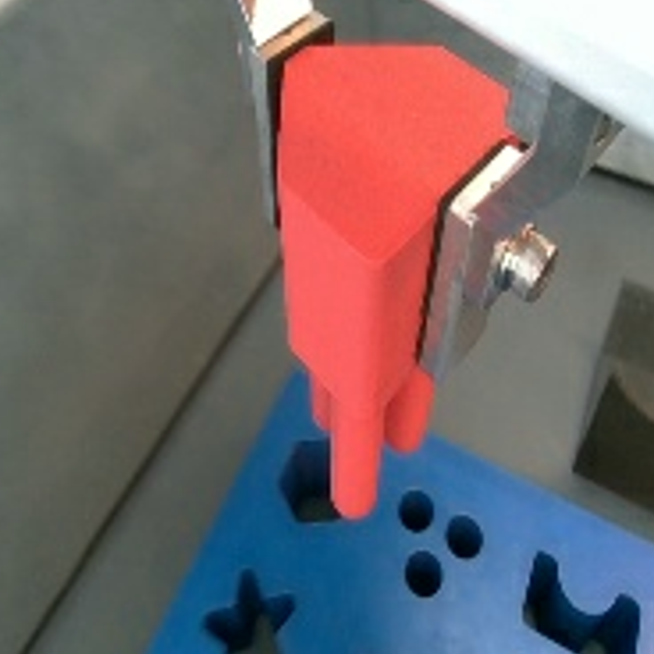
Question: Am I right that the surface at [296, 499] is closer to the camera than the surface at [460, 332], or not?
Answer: No

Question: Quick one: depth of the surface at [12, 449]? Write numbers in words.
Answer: Thirty-one centimetres

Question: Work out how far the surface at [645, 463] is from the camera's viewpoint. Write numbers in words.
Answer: Thirty-one centimetres

